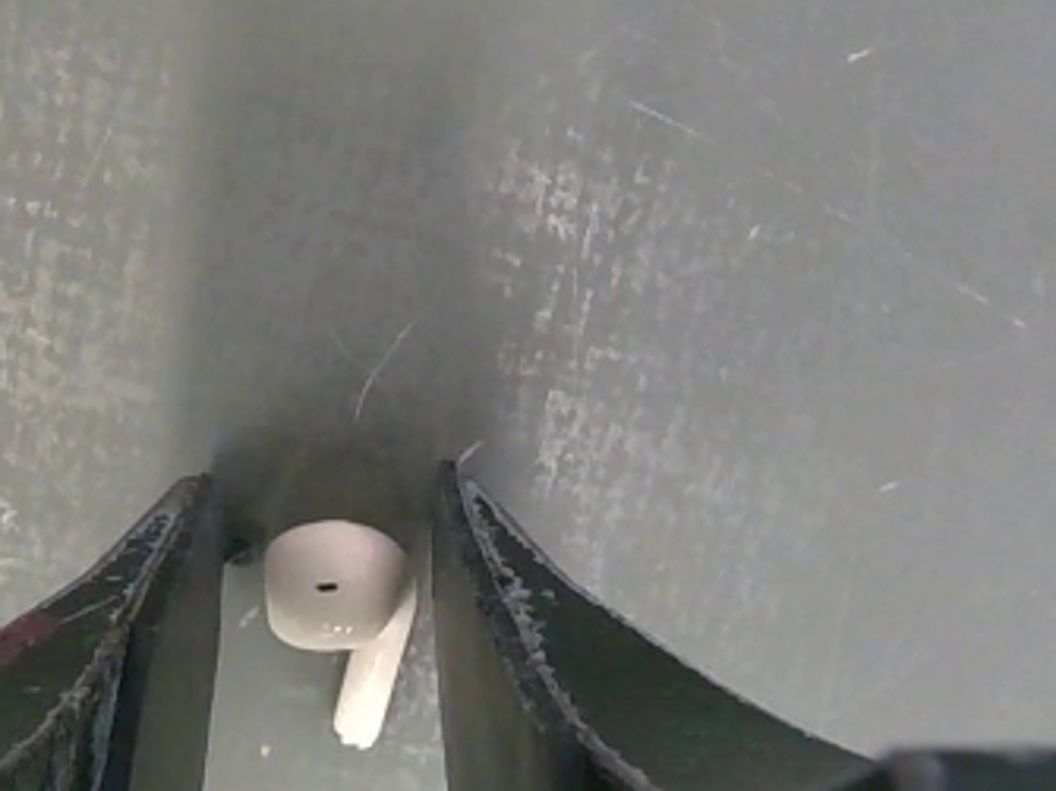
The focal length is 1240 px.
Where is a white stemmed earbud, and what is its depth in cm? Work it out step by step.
Position in the image: (342, 594)
Opposite edges: (285, 639), (407, 629)
Size in the image = √((407 − 285)² + (639 − 629)²) = 122 px
True size ≈ 1.5 cm
Distance = focal length × true size ÷ size in the image = 1240 × 1.5 ÷ 122 = 15.2 cm
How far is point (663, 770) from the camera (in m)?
0.068
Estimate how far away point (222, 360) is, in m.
0.147
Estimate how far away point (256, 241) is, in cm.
14.3
